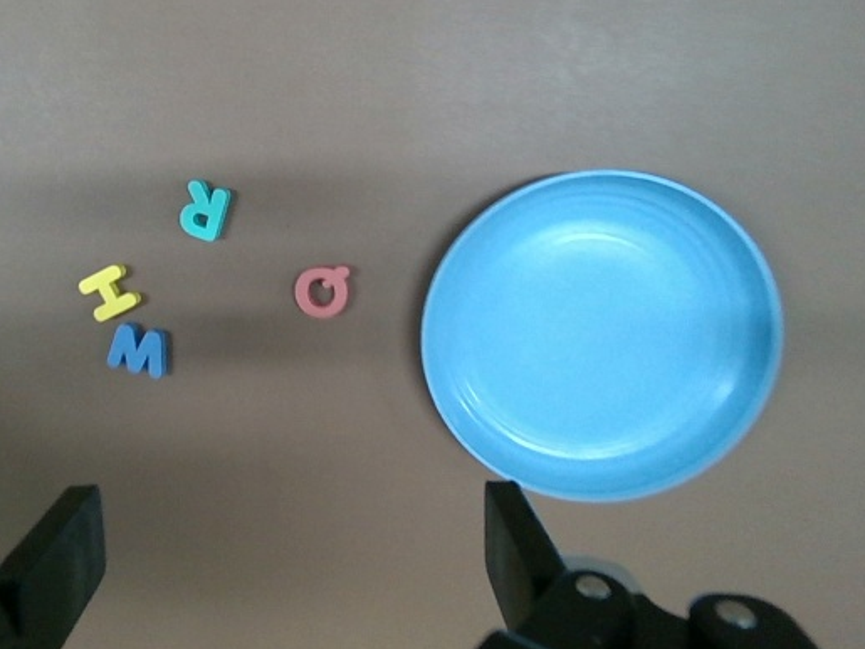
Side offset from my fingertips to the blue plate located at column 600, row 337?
170 mm right.

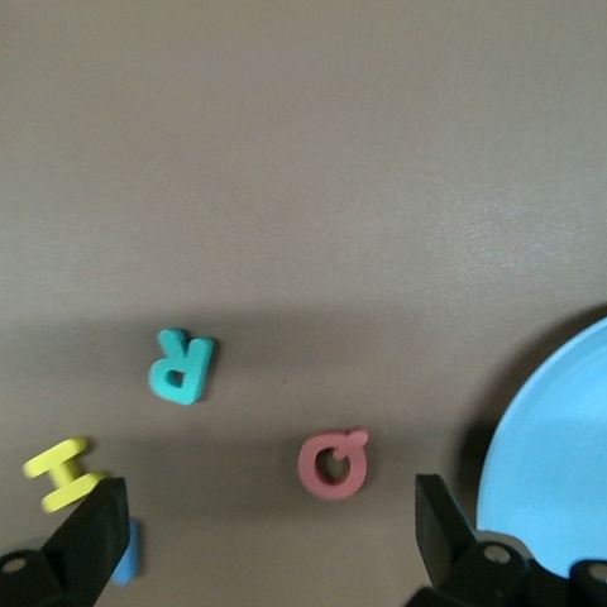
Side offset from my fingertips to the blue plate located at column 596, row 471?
143 mm right.

